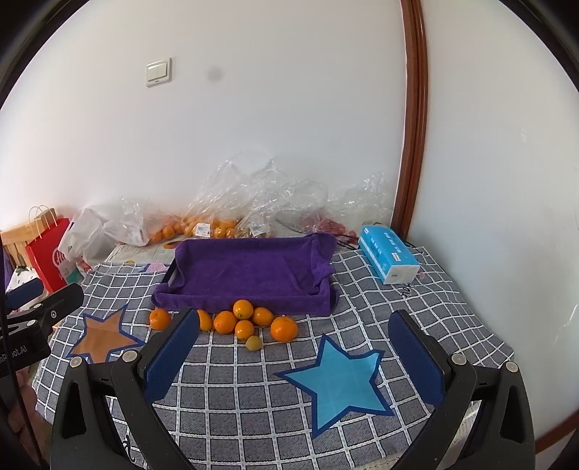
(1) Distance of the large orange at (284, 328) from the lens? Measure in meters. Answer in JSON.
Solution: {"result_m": 0.32}
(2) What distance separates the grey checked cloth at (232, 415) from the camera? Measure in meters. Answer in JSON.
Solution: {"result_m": 0.22}
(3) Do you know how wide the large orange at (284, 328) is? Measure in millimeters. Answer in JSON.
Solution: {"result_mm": 42}
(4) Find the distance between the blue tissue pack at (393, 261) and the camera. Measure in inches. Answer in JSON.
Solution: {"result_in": 17}
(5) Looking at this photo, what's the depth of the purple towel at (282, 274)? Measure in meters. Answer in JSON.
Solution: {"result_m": 0.47}
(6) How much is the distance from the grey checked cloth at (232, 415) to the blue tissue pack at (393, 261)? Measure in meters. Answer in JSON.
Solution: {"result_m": 0.40}
